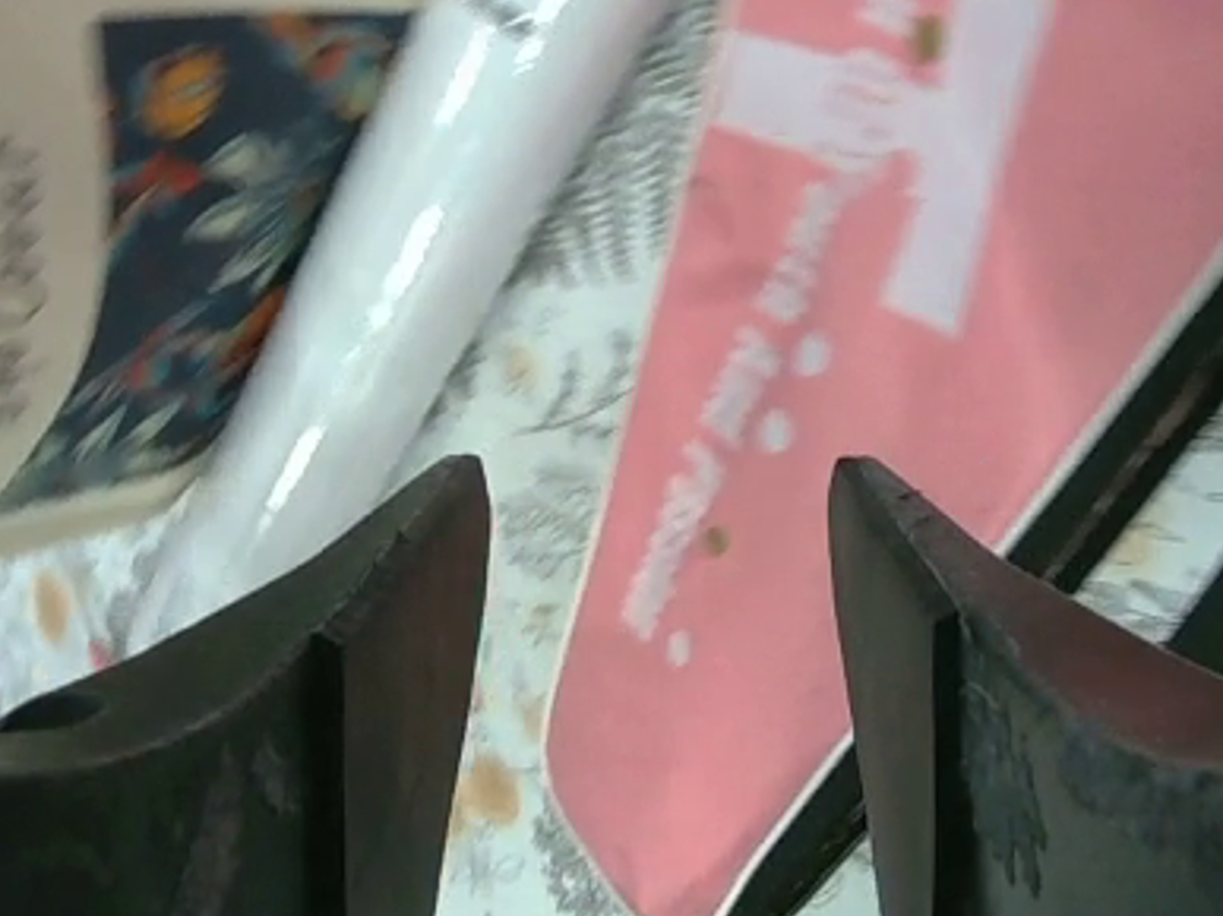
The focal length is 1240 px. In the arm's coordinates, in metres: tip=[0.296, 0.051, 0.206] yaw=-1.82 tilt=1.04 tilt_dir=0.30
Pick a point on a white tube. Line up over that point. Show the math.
White tube: at (434, 187)
Going straight down, the gripper lands at: (1166, 385)
Gap right in the picture ≈ -0.210 m
Gap up in the picture ≈ 0.053 m
Picture right, in the arm's axes = (cos(yaw), sin(yaw)) = (cos(-1.82), sin(-1.82)) = (-0.247, -0.969)
Picture up, in the arm's axes = (-sin(yaw), cos(yaw)) = (0.969, -0.247)
Move = gap right × picture right + gap up × picture up = -0.210 × (-0.247, -0.969) + 0.053 × (0.969, -0.247) = (0.103, 0.190) m
New position = tip + move = (0.296, 0.051) + (0.103, 0.190) = (0.399, 0.241) m
Distance to move = √(0.103² + 0.190²) = 0.216 m
Lined up to begin with (within 0.02 m)? 0.216 ≥ 0.02, so no
